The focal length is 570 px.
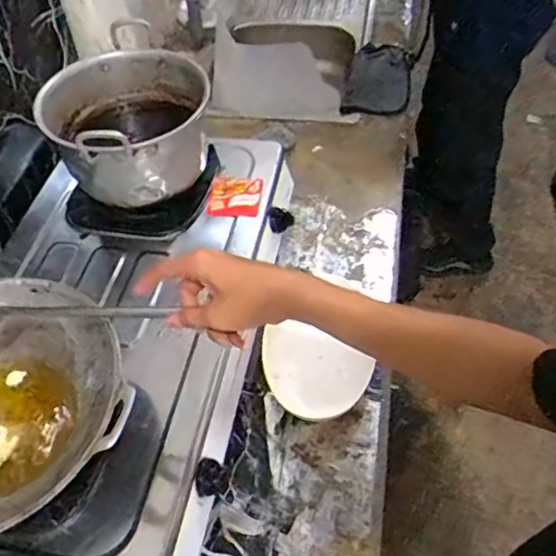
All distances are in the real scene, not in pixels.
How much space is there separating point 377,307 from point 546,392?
14.9 centimetres

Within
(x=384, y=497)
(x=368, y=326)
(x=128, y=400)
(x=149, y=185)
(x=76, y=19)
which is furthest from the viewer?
(x=76, y=19)

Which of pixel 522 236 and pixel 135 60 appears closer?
pixel 135 60

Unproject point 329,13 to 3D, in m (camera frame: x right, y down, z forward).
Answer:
(0.122, -0.630, 1.365)

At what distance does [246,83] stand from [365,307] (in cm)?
86.7

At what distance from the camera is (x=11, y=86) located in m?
0.842

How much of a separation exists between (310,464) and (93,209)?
0.485m

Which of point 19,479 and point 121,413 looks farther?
point 19,479

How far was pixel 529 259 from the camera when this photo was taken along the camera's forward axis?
1.722 meters

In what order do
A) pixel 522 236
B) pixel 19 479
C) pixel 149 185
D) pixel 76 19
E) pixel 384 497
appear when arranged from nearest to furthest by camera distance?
pixel 19 479 → pixel 384 497 → pixel 149 185 → pixel 76 19 → pixel 522 236

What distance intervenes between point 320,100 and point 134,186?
1.961ft

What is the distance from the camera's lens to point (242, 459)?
741mm

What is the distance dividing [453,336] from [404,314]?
0.043 meters

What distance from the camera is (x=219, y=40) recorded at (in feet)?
3.754

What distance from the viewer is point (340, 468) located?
727mm

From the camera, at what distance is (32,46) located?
35.02 inches

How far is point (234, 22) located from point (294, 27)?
0.139 metres

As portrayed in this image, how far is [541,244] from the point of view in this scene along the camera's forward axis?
1.741 metres

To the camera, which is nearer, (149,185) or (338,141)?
(149,185)

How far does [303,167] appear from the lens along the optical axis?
1059 mm

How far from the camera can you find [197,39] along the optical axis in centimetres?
122.0

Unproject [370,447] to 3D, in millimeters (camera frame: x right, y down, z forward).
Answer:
(119, 218, 737)

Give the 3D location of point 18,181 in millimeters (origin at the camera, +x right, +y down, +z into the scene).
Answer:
(-409, -152, 903)
